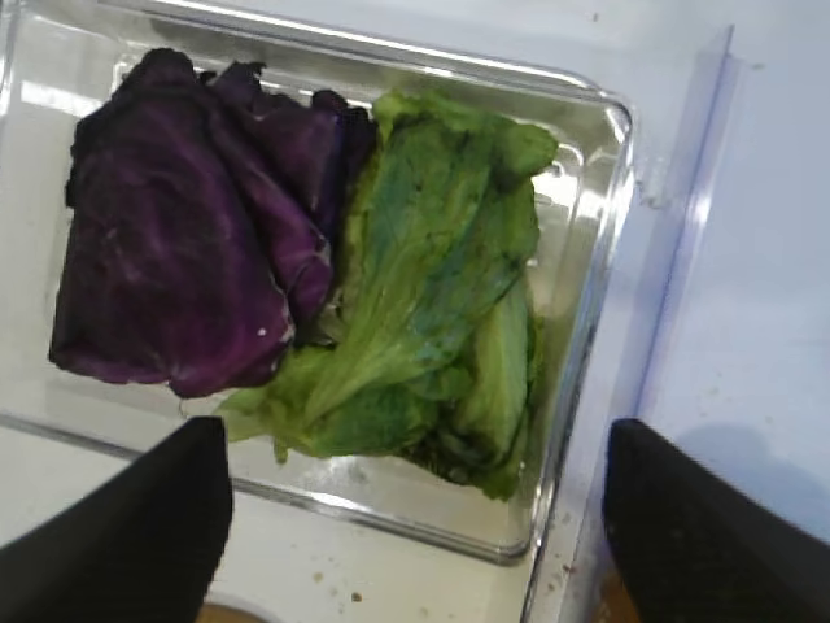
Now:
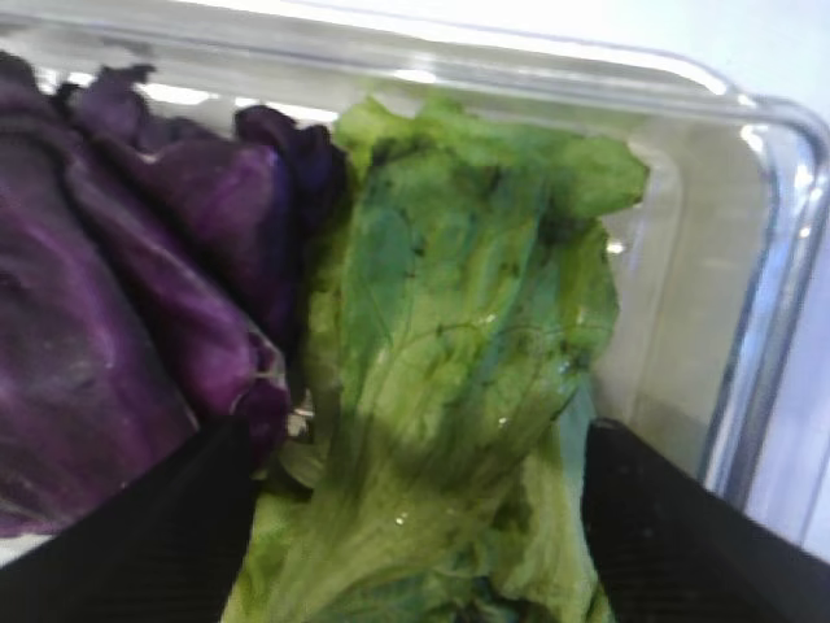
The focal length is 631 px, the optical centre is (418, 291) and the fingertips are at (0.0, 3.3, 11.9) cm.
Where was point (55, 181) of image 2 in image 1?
[200, 125]
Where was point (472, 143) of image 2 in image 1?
[454, 117]
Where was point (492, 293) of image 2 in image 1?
[461, 212]
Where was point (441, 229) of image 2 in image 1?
[432, 172]
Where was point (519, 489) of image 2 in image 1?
[472, 352]
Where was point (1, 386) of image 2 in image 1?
[160, 245]
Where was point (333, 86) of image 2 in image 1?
[370, 87]
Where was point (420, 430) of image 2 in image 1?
[411, 293]
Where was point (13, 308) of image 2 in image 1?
[170, 201]
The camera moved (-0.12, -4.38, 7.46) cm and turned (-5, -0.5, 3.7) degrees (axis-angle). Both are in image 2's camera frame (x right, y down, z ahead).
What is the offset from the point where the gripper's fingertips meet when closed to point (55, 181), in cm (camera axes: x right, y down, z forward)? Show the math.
Same point in image 1: (200, 125)
Lens distortion: small
With the camera's turn undone = (200, 125) rotated by (5, 0.5, -3.7) degrees = (188, 80)
Disparity in x = 188 − 55 = 133 px
Pixels from centre = 188 − 418 = -230 px
Depth = (focal length × move right − pixels from centre × move ahead) / disparity = (631 × (-0.12) − (-230) × 7.46) / 133 = (-75.72 − (-1715.8)) / 133 = 1640.08 / 133 = 12.3 cm
Right of the camera = (x − centre x) × depth / focal length = (55 − 418) × 12.3 / 631 = -7.1 cm
Down from the camera = (y − centre y) × depth / focal length = (181 − 291) × 12.3 / 631 = -2.1 cm
Offset = (right, down, depth) − fingertips = (-7.1, -2.1, 12.3) − (0.0, 3.3, 11.9) = (-7.1, -5.4, 0.4) cm
Would the fingertips close on that exact spot? no
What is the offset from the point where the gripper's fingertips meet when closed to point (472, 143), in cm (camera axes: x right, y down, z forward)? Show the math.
Same point in image 1: (454, 117)
Lens distortion: small
With the camera's turn undone = (454, 117) rotated by (5, 0.5, -3.7) degrees = (447, 54)
Disparity in y = 54 − 143 = -89 px
Pixels from centre = 54 − 291 = -237 px
Depth = (focal length × move down − pixels from centre × move ahead) / disparity = (631 × (-4.38) − (-237) × 7.46) / (-89) = (-2763.78 − (-1768.02)) / (-89) = -995.76 / (-89) = 11.2 cm
Right of the camera = (x − centre x) × depth / focal length = (472 − 418) × 11.2 / 631 = 1.0 cm
Down from the camera = (y − centre y) × depth / focal length = (143 − 291) × 11.2 / 631 = -2.6 cm
Offset = (right, down, depth) − fingertips = (1.0, -2.6, 11.2) − (0.0, 3.3, 11.9) = (1.0, -5.9, -0.7) cm
Would the fingertips close on that exact spot? no
